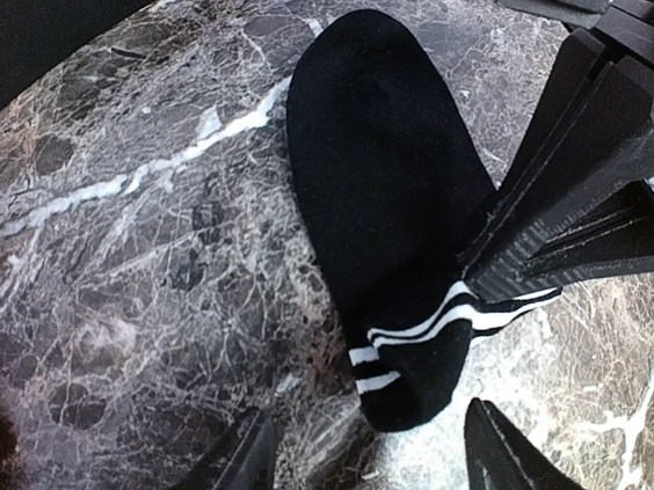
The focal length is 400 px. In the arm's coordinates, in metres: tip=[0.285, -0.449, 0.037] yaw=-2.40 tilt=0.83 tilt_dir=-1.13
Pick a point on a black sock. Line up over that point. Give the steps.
Black sock: at (372, 166)
Where the gripper would land: (347, 413)
Gap right in the picture ≈ 0.008 m
Gap up in the picture ≈ 0.082 m
Picture right, in the arm's axes = (cos(yaw), sin(yaw)) = (cos(-2.40), sin(-2.40)) = (-0.737, -0.675)
Picture up, in the arm's axes = (-sin(yaw), cos(yaw)) = (0.675, -0.737)
Move = gap right × picture right + gap up × picture up = 0.008 × (-0.737, -0.675) + 0.082 × (0.675, -0.737) = (0.049, -0.066) m
Target = tip + move = (0.285, -0.449) + (0.049, -0.066) = (0.334, -0.515) m
Length of the move = √(0.049² + (-0.066)²) = 0.082 m
Lined up before the move (within 0.02 m)? 0.082 ≥ 0.02, so no
